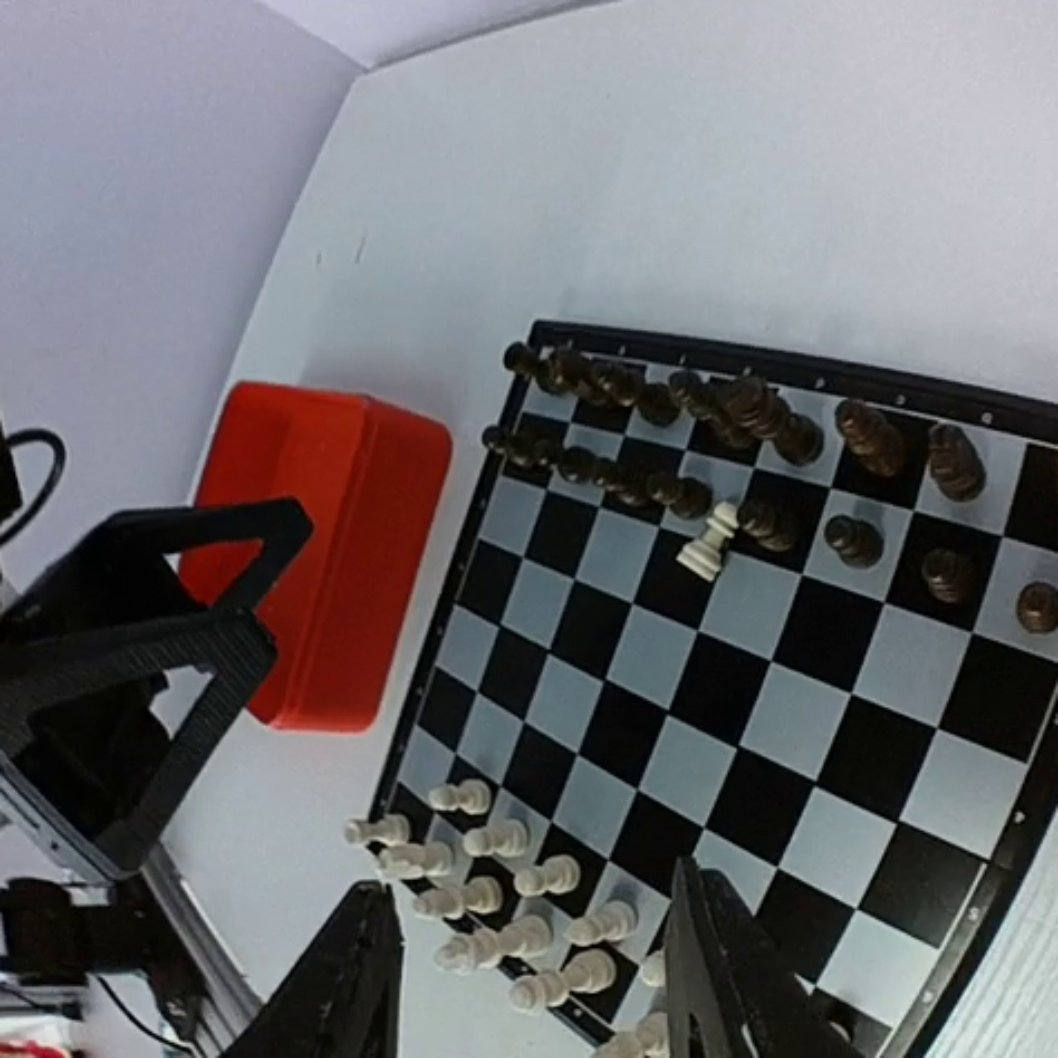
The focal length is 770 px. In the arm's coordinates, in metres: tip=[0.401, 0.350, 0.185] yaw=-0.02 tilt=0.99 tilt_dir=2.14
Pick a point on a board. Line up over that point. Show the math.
Board: at (853, 744)
Going straight down, the gripper lands at: (884, 803)
Error right in the image ≈ -0.009 m
Error up in the image ≈ 0.020 m
Image right, in the arm's axes = (cos(yaw), sin(yaw)) = (cos(-0.02), sin(-0.02)) = (1.000, -0.020)
Image up, in the arm's axes = (-sin(yaw), cos(yaw)) = (0.020, 1.000)
Move = error right · image right + error up · image up = -0.009 · (1.000, -0.020) + 0.020 · (0.020, 1.000) = (-0.009, 0.020) m
New position = tip + move = (0.401, 0.350) + (-0.009, 0.020) = (0.392, 0.370) m
Distance to move = √((-0.009)² + 0.020²) = 0.022 m
Lined up already (within 0.02 m)? 0.022 ≥ 0.02, so no
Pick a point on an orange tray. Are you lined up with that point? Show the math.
Orange tray: at (362, 460)
Going straight down, the gripper lands at: (884, 803)
Error right in the image ≈ -0.220 m
Error up in the image ≈ 0.166 m
Image right, in the arm's axes = (cos(yaw), sin(yaw)) = (cos(-0.02), sin(-0.02)) = (1.000, -0.020)
Image up, in the arm's axes = (-sin(yaw), cos(yaw)) = (0.020, 1.000)
Move = error right · image right + error up · image up = -0.220 · (1.000, -0.020) + 0.166 · (0.020, 1.000) = (-0.217, 0.170) m
New position = tip + move = (0.401, 0.350) + (-0.217, 0.170) = (0.184, 0.520) m
Distance to move = √((-0.217)² + 0.170²) = 0.276 m
Lined up (within 0.02 m)? 0.276 ≥ 0.02, so no
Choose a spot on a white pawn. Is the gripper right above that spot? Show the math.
White pawn: at (614, 922)
Going straight down, the gripper lands at: (884, 803)
Error right in the image ≈ -0.100 m
Error up in the image ≈ -0.043 m
Image right, in the arm's axes = (cos(yaw), sin(yaw)) = (cos(-0.02), sin(-0.02)) = (1.000, -0.020)
Image up, in the arm's axes = (-sin(yaw), cos(yaw)) = (0.020, 1.000)
Move = error right · image right + error up · image up = -0.100 · (1.000, -0.020) + (-0.043) · (0.020, 1.000) = (-0.101, -0.041) m
New position = tip + move = (0.401, 0.350) + (-0.101, -0.041) = (0.300, 0.309) m
Distance to move = √((-0.101)² + (-0.041)²) = 0.109 m
Lined up (within 0.02 m)? 0.109 ≥ 0.02, so no
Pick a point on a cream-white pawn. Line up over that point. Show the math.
Cream-white pawn: at (501, 835)
Going straight down, the gripper lands at: (884, 803)
Error right in the image ≈ -0.154 m
Error up in the image ≈ -0.011 m
Image right, in the arm's axes = (cos(yaw), sin(yaw)) = (cos(-0.02), sin(-0.02)) = (1.000, -0.020)
Image up, in the arm's axes = (-sin(yaw), cos(yaw)) = (0.020, 1.000)
Move = error right · image right + error up · image up = -0.154 · (1.000, -0.020) + (-0.011) · (0.020, 1.000) = (-0.154, -0.008) m
New position = tip + move = (0.401, 0.350) + (-0.154, -0.008) = (0.247, 0.342) m
Distance to move = √((-0.154)² + (-0.008)²) = 0.154 m
Lined up already (within 0.02 m)? 0.154 ≥ 0.02, so no
